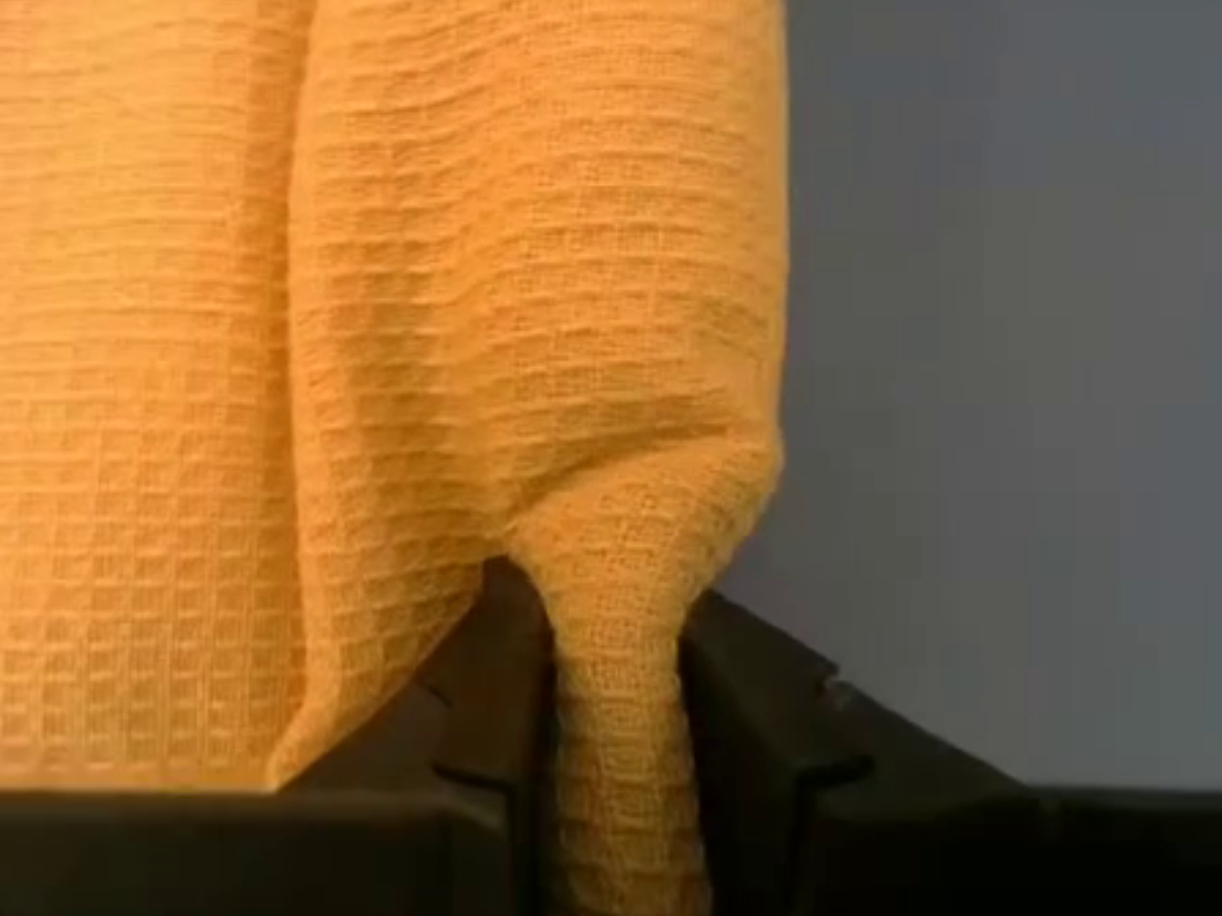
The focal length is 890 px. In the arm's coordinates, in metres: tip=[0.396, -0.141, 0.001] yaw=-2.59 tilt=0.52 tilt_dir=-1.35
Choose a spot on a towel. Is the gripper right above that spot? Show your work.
Towel: pixel (619, 602)
Spot straight below the gripper: (587, 623)
Error right in the picture ≈ -0.004 m
Error up in the picture ≈ 0.003 m
Picture right, in the arm's axes = (cos(yaw), sin(yaw)) = (cos(-2.59), sin(-2.59)) = (-0.852, -0.524)
Picture up, in the arm's axes = (-sin(yaw), cos(yaw)) = (0.524, -0.852)
Move = error right × picture right + error up × picture up = -0.004 × (-0.852, -0.524) + 0.003 × (0.524, -0.852) = (0.005, 0.000) m
New position = tip + move = (0.396, -0.141) + (0.005, 0.000) = (0.401, -0.141) m
Length of the move = √(0.005² + 0.000²) = 0.005 m
Lined up (within 0.02 m)? 0.005 < 0.02, so yes
